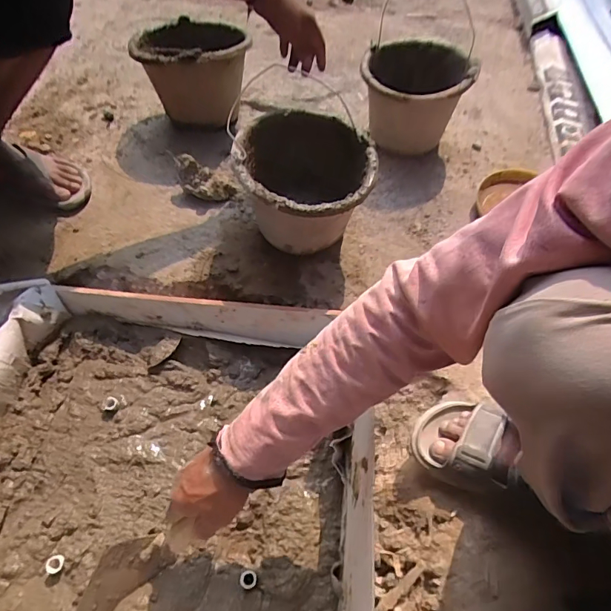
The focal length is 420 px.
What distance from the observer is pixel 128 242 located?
0.748m

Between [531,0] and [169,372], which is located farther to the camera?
[531,0]

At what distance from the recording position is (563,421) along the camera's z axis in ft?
0.658

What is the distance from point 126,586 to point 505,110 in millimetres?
1223

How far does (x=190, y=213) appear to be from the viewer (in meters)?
0.788

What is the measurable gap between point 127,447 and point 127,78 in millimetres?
898

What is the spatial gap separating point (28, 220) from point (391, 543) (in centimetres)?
79.4

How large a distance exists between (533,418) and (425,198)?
69.6cm

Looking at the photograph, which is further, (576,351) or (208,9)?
(208,9)

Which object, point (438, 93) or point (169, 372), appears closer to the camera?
point (169, 372)

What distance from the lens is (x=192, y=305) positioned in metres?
0.661

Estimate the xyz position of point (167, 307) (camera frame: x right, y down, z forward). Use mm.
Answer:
(-220, 3, 670)

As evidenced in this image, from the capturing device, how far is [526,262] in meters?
0.237

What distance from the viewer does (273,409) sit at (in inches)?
15.32

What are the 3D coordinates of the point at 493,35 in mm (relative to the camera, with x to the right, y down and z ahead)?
(554, -797, 1237)

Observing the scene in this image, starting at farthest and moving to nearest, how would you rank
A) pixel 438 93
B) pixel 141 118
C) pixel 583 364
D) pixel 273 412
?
pixel 141 118 → pixel 438 93 → pixel 273 412 → pixel 583 364

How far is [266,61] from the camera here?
105.0 cm

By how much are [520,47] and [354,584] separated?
1.474 meters

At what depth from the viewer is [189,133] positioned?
90.9 cm

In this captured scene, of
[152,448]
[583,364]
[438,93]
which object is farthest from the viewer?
[438,93]

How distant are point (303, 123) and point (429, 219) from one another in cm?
29.7

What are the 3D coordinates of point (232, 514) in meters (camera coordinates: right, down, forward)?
(-0.073, 0.209, 0.419)

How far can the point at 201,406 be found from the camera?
0.641 meters
